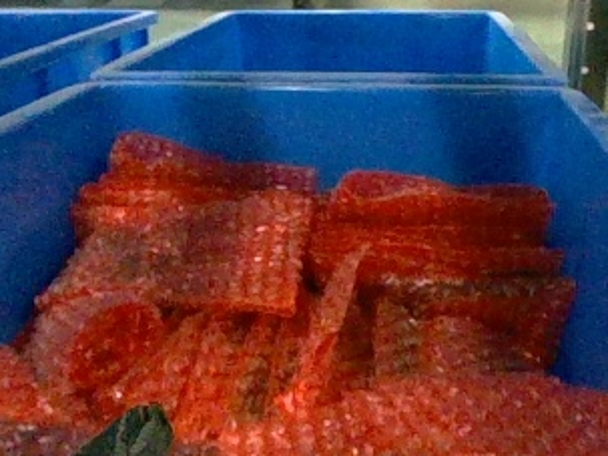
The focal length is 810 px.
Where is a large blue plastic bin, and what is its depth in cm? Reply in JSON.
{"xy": [328, 47], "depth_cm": 100.3}
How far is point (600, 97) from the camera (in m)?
0.859
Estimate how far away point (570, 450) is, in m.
0.281
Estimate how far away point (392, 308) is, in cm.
46.2
